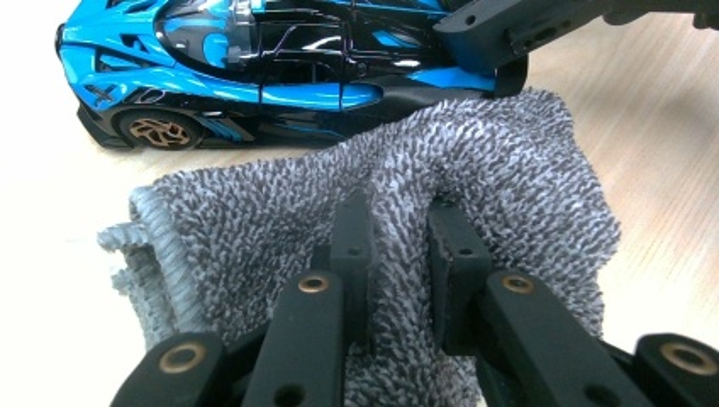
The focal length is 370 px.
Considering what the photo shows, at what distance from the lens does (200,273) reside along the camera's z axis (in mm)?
79

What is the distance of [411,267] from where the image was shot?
0.251 feet

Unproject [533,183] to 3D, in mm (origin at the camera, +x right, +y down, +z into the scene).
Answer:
(39, -4, 81)

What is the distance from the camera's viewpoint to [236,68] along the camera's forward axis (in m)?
0.112

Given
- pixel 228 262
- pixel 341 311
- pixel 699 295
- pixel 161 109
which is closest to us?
pixel 341 311

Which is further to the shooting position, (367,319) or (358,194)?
(358,194)

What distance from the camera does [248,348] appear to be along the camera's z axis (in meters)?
0.065

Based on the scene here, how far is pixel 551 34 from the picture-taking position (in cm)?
10.4

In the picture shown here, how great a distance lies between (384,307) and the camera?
0.074m

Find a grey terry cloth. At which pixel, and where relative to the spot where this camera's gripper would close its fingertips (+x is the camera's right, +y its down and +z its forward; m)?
[382, 204], offset (-0.005, -0.006, -0.029)

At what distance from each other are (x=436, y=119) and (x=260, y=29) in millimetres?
64

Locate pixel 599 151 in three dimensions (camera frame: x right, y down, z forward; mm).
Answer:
(106, -22, 159)

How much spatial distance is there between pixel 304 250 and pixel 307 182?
0.017 metres

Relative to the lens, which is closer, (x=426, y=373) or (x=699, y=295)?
(x=426, y=373)

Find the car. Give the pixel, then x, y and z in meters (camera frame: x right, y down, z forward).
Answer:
[256,58], at (-0.031, -0.044, 0.112)

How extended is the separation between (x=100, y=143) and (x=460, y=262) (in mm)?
118

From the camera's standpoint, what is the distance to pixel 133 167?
0.396 ft

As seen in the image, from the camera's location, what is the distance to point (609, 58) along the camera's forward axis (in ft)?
0.598

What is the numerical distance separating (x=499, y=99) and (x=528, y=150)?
0.096 ft
